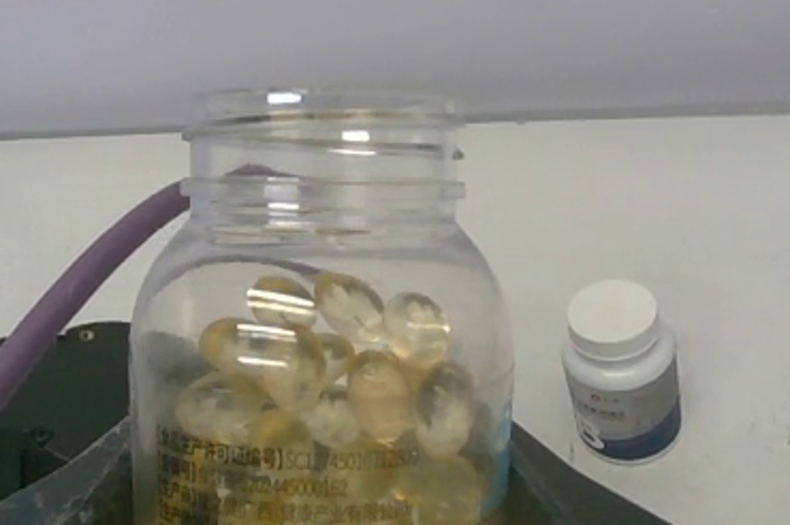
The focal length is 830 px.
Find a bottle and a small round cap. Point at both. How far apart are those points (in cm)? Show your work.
Bottle: at (323, 336), depth ≈ 9.1 cm
Small round cap: at (613, 314), depth ≈ 36.3 cm
Gap in the image plane ≈ 12.5 cm
Depth gap = 36.3 − 9.1 = 27.2 cm
Total distance = √(gap in the image plane² + depth gap²) = √(12.5² + 27.2²) = 29.9 cm
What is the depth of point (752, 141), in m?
0.536
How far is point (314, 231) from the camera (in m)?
0.094
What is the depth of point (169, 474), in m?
0.094
